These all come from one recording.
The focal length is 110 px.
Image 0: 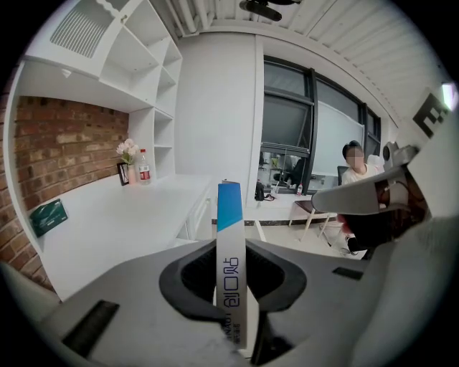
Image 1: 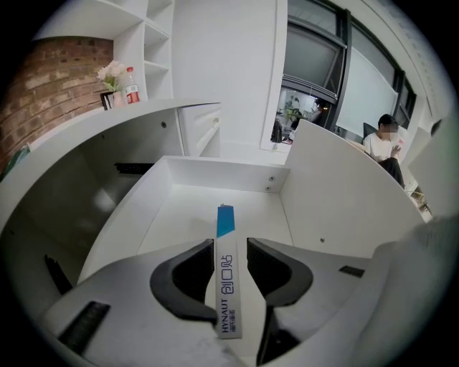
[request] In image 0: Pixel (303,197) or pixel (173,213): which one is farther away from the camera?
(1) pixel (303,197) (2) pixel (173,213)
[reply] 1
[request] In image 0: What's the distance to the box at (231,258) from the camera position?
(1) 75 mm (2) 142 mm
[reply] 1
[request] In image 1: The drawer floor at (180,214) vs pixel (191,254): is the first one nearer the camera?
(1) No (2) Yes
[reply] 1
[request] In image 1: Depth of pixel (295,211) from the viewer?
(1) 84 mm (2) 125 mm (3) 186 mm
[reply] 3
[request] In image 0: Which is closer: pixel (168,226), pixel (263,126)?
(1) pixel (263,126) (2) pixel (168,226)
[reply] 2
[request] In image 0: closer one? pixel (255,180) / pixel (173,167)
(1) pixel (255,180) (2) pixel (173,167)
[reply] 2
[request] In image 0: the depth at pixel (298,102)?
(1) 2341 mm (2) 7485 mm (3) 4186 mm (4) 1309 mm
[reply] 4
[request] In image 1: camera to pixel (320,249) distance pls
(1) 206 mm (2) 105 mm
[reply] 2
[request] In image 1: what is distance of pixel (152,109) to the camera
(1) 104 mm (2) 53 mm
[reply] 1
